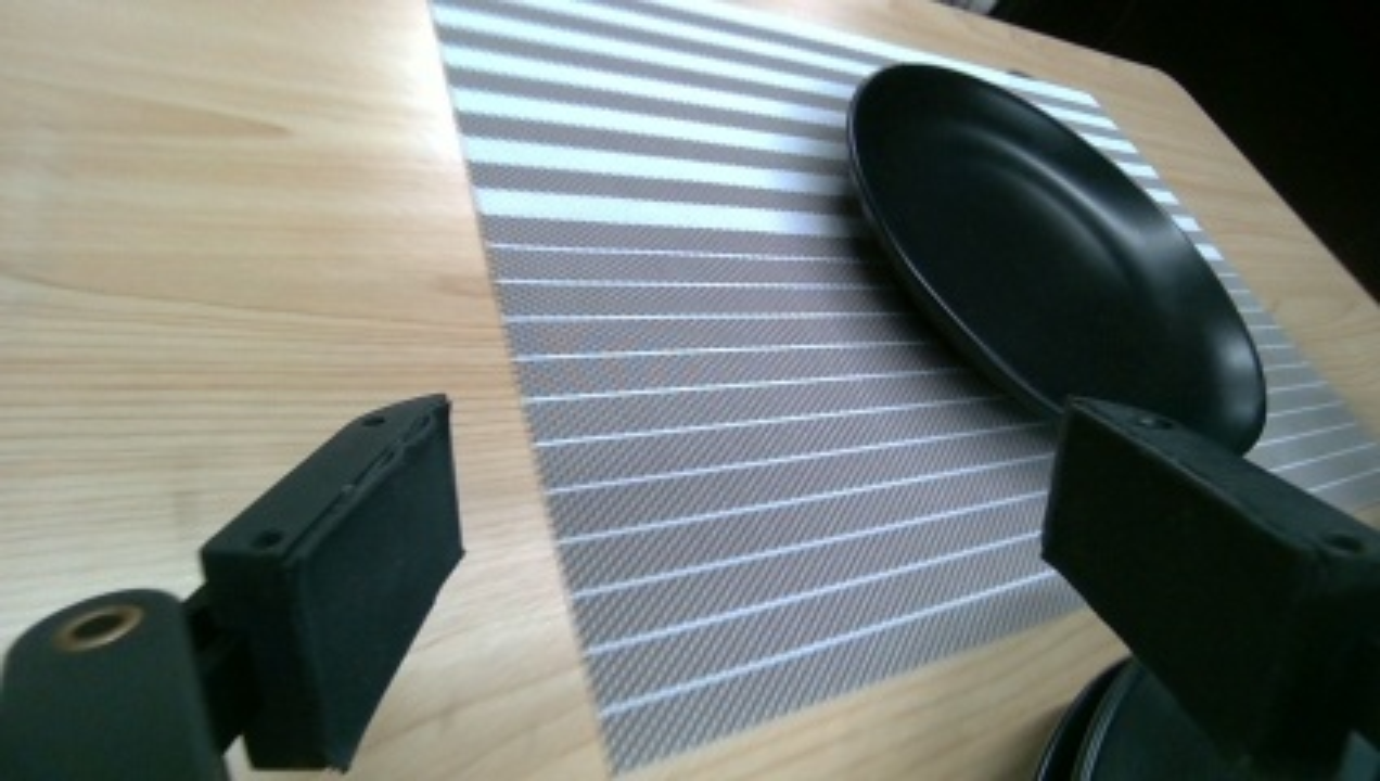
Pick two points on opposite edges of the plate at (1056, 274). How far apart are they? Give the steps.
Real span ≈ 20.1 cm
Edge pixels: (863, 83), (1224, 445)
Apparent span = sqrt((1224 - 863)^2 + (445 - 83)^2) = 511 px
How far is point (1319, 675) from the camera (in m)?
0.06
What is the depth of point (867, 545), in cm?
20.2
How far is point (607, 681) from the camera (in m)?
0.15
